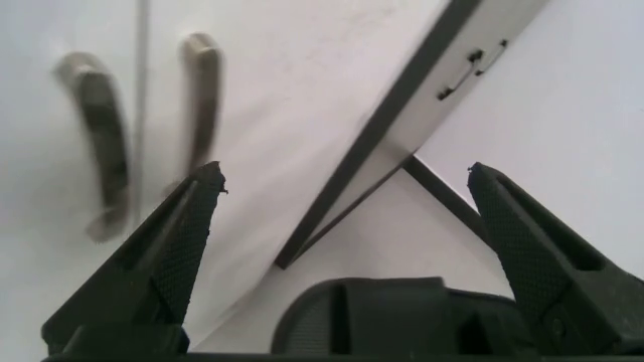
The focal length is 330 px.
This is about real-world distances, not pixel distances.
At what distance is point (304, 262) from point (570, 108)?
720 mm

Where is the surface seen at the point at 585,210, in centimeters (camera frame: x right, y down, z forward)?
(68.4, 6.8, 83.7)

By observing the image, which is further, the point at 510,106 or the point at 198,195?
the point at 510,106

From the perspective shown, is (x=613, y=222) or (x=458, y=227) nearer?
(x=613, y=222)

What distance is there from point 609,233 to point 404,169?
0.56 metres

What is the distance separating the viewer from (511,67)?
782 mm

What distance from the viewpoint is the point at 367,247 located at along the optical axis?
85.0 cm

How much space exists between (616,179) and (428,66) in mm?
709

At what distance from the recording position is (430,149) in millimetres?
984

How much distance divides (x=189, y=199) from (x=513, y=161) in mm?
954

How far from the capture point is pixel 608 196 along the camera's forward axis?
79.9 centimetres

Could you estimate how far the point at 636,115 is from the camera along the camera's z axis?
0.71 m

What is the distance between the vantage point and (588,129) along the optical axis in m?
0.76

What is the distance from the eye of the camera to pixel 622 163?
75.6 centimetres

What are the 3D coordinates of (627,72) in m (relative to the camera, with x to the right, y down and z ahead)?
(0.650, -0.236, 0.686)

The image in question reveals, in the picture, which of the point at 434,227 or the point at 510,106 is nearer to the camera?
the point at 510,106

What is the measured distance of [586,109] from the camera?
0.74 meters
